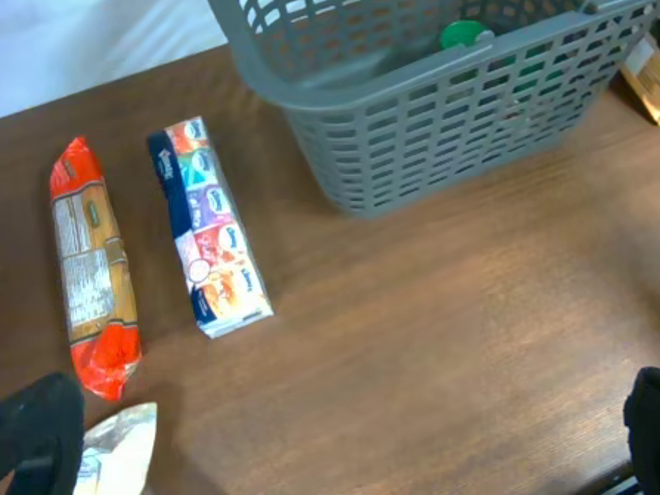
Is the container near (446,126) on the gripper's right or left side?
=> Right.
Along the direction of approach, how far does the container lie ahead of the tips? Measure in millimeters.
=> 371 mm.
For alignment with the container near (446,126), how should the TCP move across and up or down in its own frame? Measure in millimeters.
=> 56 mm to the right, then 38 mm down.
